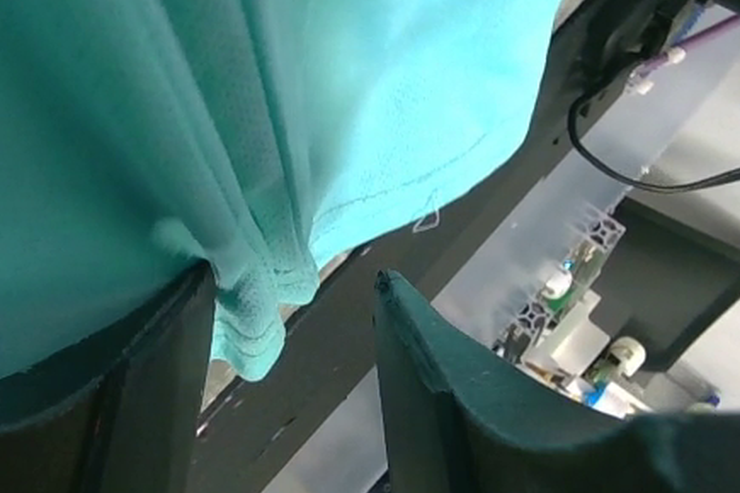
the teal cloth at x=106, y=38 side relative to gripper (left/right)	Left
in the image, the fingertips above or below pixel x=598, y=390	Above
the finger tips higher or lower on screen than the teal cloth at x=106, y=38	Lower
